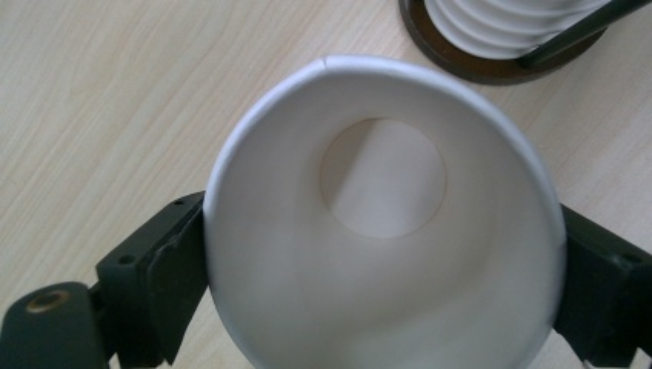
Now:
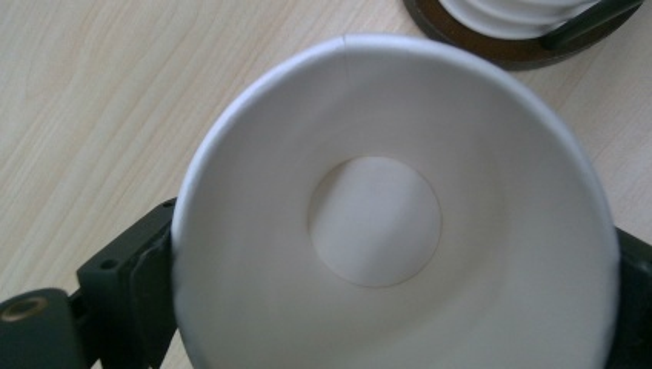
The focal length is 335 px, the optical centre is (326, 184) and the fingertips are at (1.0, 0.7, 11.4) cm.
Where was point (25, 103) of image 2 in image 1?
[69, 99]
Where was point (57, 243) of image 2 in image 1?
[92, 223]
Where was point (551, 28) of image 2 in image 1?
[526, 51]
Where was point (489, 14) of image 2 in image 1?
[474, 37]
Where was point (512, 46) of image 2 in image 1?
[495, 65]
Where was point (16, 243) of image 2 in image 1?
[55, 222]
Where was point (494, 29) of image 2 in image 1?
[479, 50]
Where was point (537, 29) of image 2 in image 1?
[514, 52]
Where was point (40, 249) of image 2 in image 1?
[76, 228]
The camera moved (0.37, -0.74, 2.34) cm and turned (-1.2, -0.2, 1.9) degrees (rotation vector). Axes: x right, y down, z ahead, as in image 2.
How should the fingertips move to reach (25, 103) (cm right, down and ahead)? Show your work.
Same point in image 1: (69, 99)
Lens distortion: small
Corrected for the turn = (69, 99) rotated by (1.2, 0.2, -1.9) degrees = (67, 100)
Shift in x = 67 - 25 = 42 px
Pixels from centre = 67 - 326 = -259 px
Depth = (focal length * move right - pixels from centre * move ahead) / shift = (335 * 0.37 - (-259) * 2.34) / 42 = (123.95 - (-606.06)) / 42 = 730.01 / 42 = 17.4 cm
Right of the camera: about -15.8 cm
Down from the camera: about -4.3 cm
Offset = (right, down, depth) - fingertips = (-15.8, -4.3, 17.4) - (1.0, 0.7, 11.4) = (-16.8, -5.0, 6.0) cm
Would the fingertips close on that exact spot? no
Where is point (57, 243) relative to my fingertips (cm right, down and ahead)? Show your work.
Same point in image 1: (92, 223)
Lens distortion: small
Corrected for the turn = (92, 223) rotated by (1.2, 0.2, -1.9) degrees = (96, 223)
Shift in x = 96 - 57 = 39 px
Pixels from centre = 96 - 326 = -230 px
Depth = (focal length * move right - pixels from centre * move ahead) / shift = (335 * 0.37 - (-230) * 2.34) / 39 = (123.95 - (-538.2)) / 39 = 662.15 / 39 = 17.0 cm
Right of the camera = (x - centre x) * depth / focal length = (57 - 326) * 17.0 / 335 = -13.7 cm
Down from the camera = (y - centre y) * depth / focal length = (243 - 184) * 17.0 / 335 = 3.0 cm
Offset = (right, down, depth) - fingertips = (-13.7, 3.0, 17.0) - (1.0, 0.7, 11.4) = (-14.7, 2.3, 5.6) cm
Would the fingertips close on that exact spot? no
